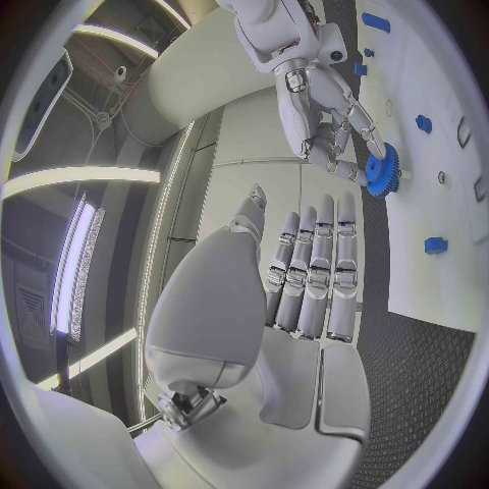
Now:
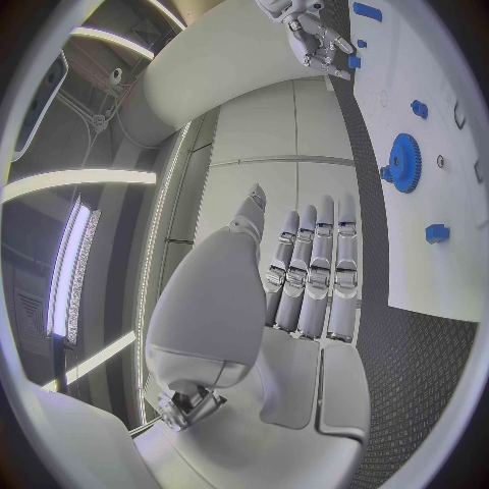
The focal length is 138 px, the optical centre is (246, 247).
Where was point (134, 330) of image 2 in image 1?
[136, 327]
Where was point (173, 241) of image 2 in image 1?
[175, 240]
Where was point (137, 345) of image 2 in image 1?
[137, 343]
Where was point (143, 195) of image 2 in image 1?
[146, 193]
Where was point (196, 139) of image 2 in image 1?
[199, 138]
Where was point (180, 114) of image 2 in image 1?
[184, 113]
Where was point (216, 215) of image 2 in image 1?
[219, 215]
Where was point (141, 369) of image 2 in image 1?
[141, 366]
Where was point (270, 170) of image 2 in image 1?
[273, 171]
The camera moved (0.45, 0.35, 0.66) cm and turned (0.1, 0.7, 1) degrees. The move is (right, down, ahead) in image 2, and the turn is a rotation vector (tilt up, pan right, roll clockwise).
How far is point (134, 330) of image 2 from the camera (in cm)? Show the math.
Same point in image 1: (136, 327)
Lens distortion: too large to triangulate
Estimated depth ≈ 123.9 cm
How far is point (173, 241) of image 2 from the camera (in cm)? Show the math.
Same point in image 1: (175, 240)
Lens distortion: too large to triangulate
Estimated depth ≈ 180.1 cm
